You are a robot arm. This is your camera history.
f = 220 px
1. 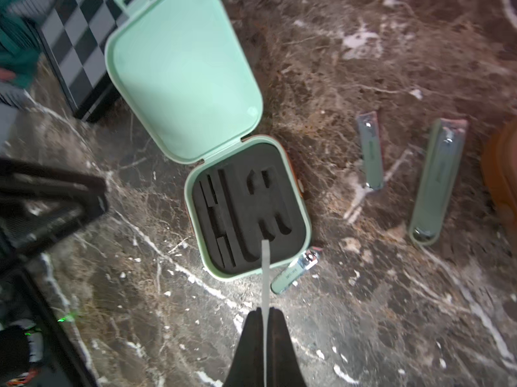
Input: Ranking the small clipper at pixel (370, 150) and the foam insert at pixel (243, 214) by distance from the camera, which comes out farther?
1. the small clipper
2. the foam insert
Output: 2. the foam insert
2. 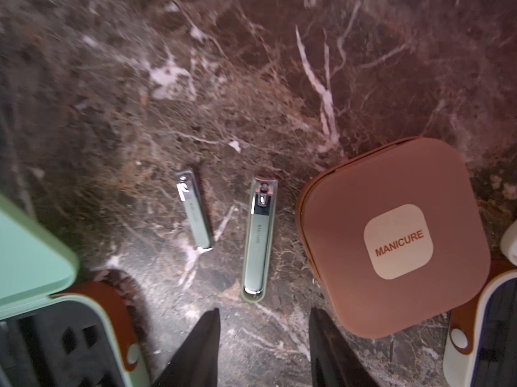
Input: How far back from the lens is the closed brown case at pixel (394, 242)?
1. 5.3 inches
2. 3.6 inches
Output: 1. 5.3 inches
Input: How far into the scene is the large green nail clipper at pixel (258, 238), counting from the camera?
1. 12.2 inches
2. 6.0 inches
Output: 2. 6.0 inches
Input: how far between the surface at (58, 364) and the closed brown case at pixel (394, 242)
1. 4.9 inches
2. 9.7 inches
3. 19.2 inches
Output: 2. 9.7 inches
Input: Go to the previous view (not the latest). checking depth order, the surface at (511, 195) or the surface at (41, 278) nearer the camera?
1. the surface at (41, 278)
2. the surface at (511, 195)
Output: 2. the surface at (511, 195)
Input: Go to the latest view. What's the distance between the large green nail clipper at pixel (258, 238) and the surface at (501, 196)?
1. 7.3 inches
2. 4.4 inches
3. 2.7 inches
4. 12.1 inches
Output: 1. 7.3 inches
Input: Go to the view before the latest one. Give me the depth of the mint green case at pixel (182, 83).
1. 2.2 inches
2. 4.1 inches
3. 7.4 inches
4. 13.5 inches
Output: 3. 7.4 inches
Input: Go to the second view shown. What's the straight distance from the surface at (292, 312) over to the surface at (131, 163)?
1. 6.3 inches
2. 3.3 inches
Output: 1. 6.3 inches
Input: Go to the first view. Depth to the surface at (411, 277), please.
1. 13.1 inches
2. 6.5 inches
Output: 2. 6.5 inches
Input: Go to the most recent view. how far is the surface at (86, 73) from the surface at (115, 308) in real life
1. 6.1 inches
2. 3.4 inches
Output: 1. 6.1 inches
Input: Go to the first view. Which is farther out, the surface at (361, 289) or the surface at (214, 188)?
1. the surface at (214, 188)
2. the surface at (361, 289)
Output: 1. the surface at (214, 188)
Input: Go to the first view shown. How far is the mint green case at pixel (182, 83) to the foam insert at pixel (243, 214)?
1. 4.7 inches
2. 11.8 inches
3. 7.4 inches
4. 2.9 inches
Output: 1. 4.7 inches
